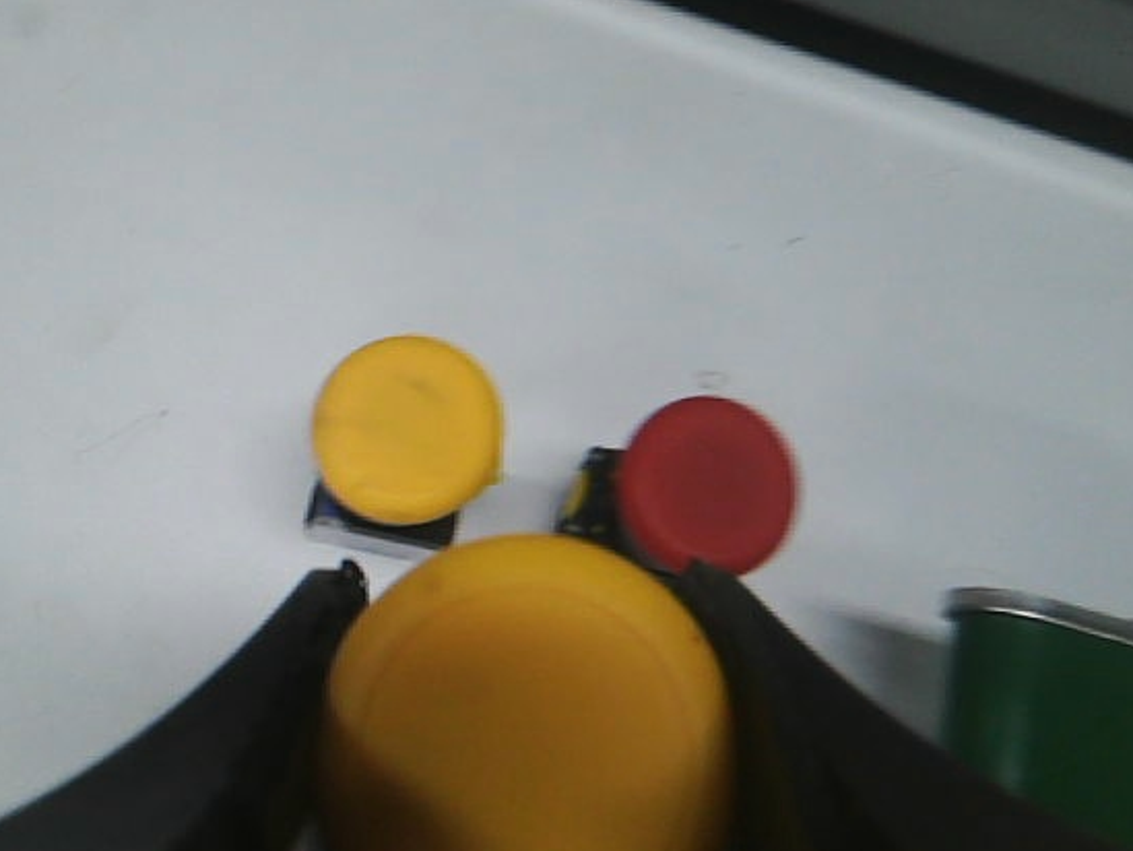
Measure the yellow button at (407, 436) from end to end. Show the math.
Real size ≈ 3.5 cm
Endpoints: (407, 335), (407, 523)
Apparent size = 523 − 335 = 188 px
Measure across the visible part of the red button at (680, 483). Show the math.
Real size ≈ 3.4 cm
Endpoints: (617, 481), (795, 487)
Apparent size = √((795 − 617)² + (487 − 481)²) = 178 px
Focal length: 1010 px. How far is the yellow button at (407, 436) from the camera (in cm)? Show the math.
Distance = focal length × real size / apparent size = 1010 × 3.5 / 188 = 18.8 cm
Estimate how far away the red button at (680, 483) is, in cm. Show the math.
Distance = focal length × real size / apparent size = 1010 × 3.4 / 178 = 19.3 cm
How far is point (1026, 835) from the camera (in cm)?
6.9
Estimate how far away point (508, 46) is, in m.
0.301
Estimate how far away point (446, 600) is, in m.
0.100
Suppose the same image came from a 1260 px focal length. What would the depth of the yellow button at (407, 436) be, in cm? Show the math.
Distance = focal length × real size / apparent size = 1260 × 3.5 / 188 = 23.5 cm
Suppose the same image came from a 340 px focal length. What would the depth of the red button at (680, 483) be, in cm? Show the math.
Distance = focal length × real size / apparent size = 340 × 3.4 / 178 = 6.5 cm
